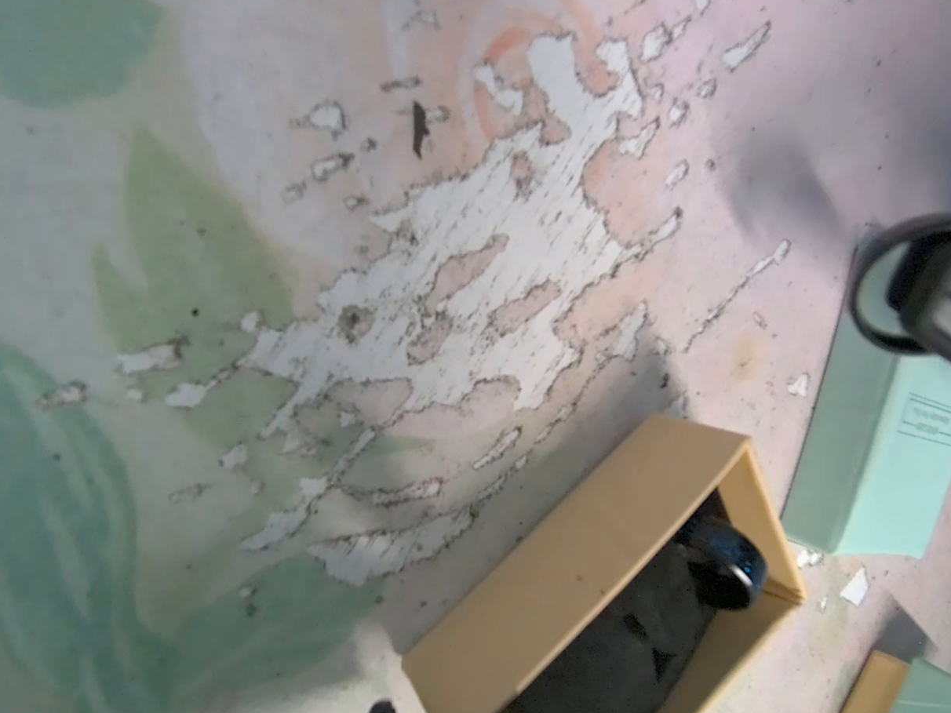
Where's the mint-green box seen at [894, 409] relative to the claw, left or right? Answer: Pretty sure it's right.
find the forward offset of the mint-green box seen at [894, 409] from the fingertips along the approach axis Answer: That'd be 5.9 centimeters.
